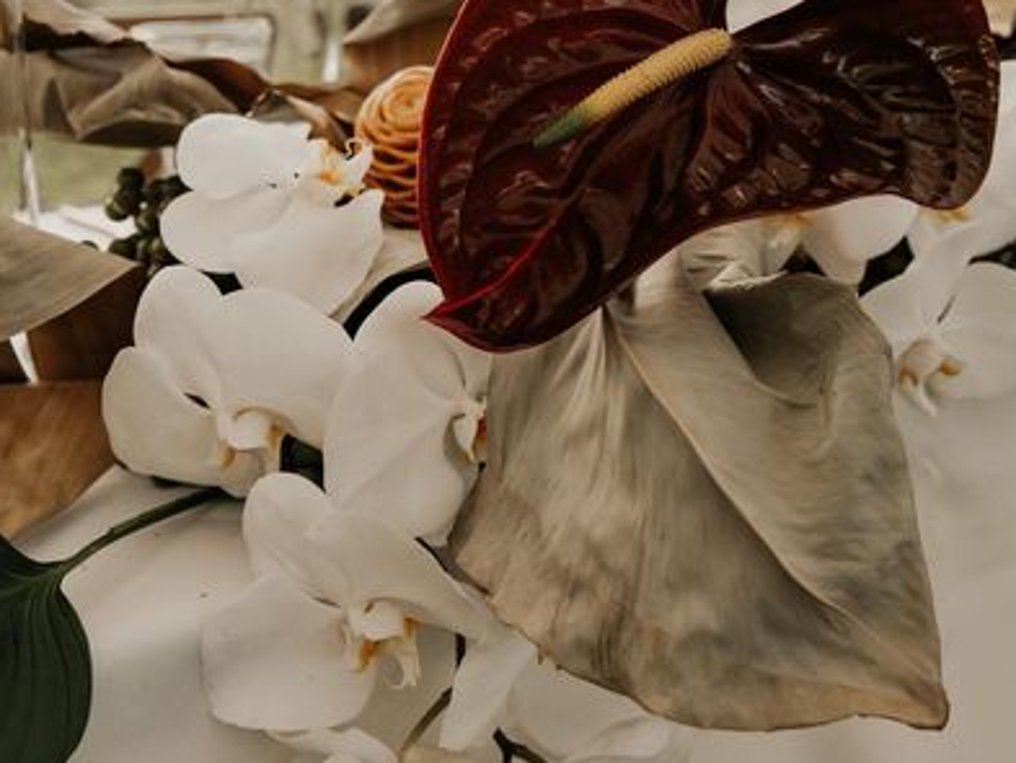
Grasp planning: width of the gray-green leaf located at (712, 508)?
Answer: 0.16 meters
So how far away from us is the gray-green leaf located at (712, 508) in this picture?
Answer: 0.58 meters
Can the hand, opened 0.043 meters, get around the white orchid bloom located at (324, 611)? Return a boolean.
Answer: False
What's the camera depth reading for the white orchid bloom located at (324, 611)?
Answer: 0.63 meters
